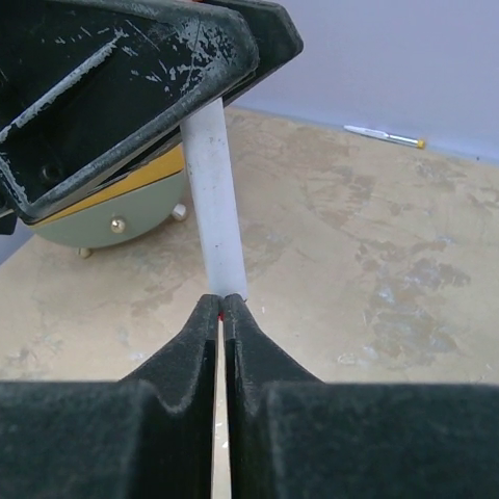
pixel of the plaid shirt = Not found.
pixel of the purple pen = Not visible.
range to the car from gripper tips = No car in this image.
